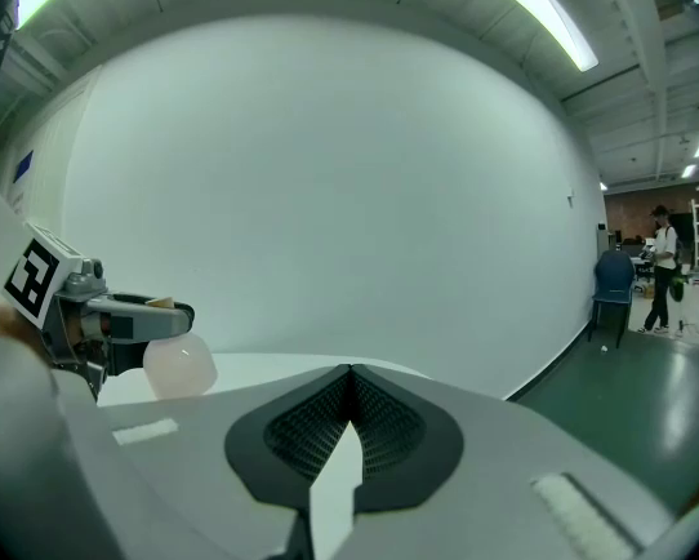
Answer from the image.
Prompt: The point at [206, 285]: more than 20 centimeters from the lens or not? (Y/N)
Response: Y

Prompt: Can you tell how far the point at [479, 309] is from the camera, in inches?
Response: 26.7

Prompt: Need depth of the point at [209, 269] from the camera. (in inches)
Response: 18.4

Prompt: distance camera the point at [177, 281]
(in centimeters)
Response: 44.9

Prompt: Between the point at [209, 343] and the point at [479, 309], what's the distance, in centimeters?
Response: 93.0

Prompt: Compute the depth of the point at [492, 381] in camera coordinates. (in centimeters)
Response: 74.5

